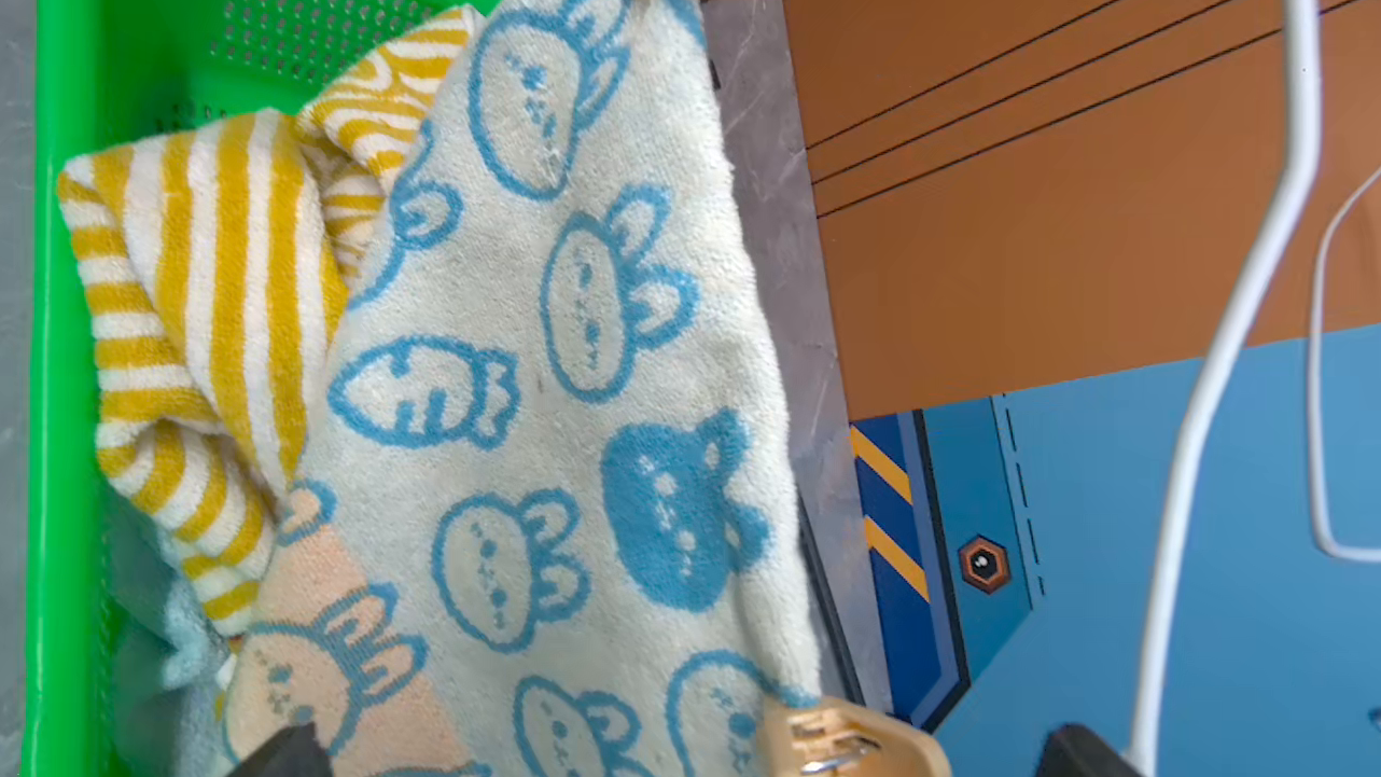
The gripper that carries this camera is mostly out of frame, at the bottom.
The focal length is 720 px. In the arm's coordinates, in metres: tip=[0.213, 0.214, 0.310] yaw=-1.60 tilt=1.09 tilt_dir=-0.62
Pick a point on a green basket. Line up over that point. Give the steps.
Green basket: pixel (61, 282)
Going straight down, the gripper lands at: (159, 687)
Offset right in the picture ~ -0.066 m
Offset up in the picture ~ 0.107 m
Picture right, in the arm's axes = (cos(yaw), sin(yaw)) = (cos(-1.60), sin(-1.60)) = (-0.029, -1.000)
Picture up, in the arm's axes = (-sin(yaw), cos(yaw)) = (1.000, -0.029)
Move = offset right * picture right + offset up * picture up = -0.066 * (-0.029, -1.000) + 0.107 * (1.000, -0.029) = (0.109, 0.063) m
Target = tip + move = (0.213, 0.214) + (0.109, 0.063) = (0.322, 0.277) m
Length of the move = sqrt(0.109**2 + 0.063**2) = 0.126 m
Lined up before moving (within 0.02 m)? 0.126 >= 0.02, so no
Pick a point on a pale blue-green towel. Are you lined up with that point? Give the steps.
Pale blue-green towel: pixel (180, 616)
Going straight down, the gripper lands at: (159, 687)
Offset right in the picture ~ 0.000 m
Offset up in the picture ~ 0.024 m
Picture right, in the arm's axes = (cos(yaw), sin(yaw)) = (cos(-1.60), sin(-1.60)) = (-0.029, -1.000)
Picture up, in the arm's axes = (-sin(yaw), cos(yaw)) = (1.000, -0.029)
Move = offset right * picture right + offset up * picture up = 0.000 * (-0.029, -1.000) + 0.024 * (1.000, -0.029) = (0.024, -0.001) m
Target = tip + move = (0.213, 0.214) + (0.024, -0.001) = (0.237, 0.213) m
Length of the move = sqrt(0.024**2 + (-0.001)**2) = 0.024 m
Lined up (within 0.02 m)? 0.024 >= 0.02, so no
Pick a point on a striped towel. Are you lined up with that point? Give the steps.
Striped towel: pixel (207, 304)
Going straight down, the gripper lands at: (159, 687)
Offset right in the picture ~ -0.033 m, ignoring height (the point only appears right of the landing spot because of the viewpoint)
Offset up in the picture ~ 0.104 m
Picture right, in the arm's axes = (cos(yaw), sin(yaw)) = (cos(-1.60), sin(-1.60)) = (-0.029, -1.000)
Picture up, in the arm's axes = (-sin(yaw), cos(yaw)) = (1.000, -0.029)
Move = offset right * picture right + offset up * picture up = -0.033 * (-0.029, -1.000) + 0.104 * (1.000, -0.029) = (0.105, 0.030) m
Target = tip + move = (0.213, 0.214) + (0.105, 0.030) = (0.318, 0.244) m
Length of the move = sqrt(0.105**2 + 0.030**2) = 0.109 m
Lined up (within 0.02 m)? 0.109 >= 0.02, so no
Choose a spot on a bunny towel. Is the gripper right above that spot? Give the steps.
Bunny towel: pixel (566, 392)
Going straight down, the gripper lands at: (159, 687)
Offset right in the picture ~ 0.042 m
Offset up in the picture ~ 0.078 m
Picture right, in the arm's axes = (cos(yaw), sin(yaw)) = (cos(-1.60), sin(-1.60)) = (-0.029, -1.000)
Picture up, in the arm's axes = (-sin(yaw), cos(yaw)) = (1.000, -0.029)
Move = offset right * picture right + offset up * picture up = 0.042 * (-0.029, -1.000) + 0.078 * (1.000, -0.029) = (0.077, -0.044) m
Target = tip + move = (0.213, 0.214) + (0.077, -0.044) = (0.290, 0.170) m
Length of the move = sqrt(0.077**2 + (-0.044)**2) = 0.089 m
Lined up (within 0.02 m)? 0.089 >= 0.02, so no
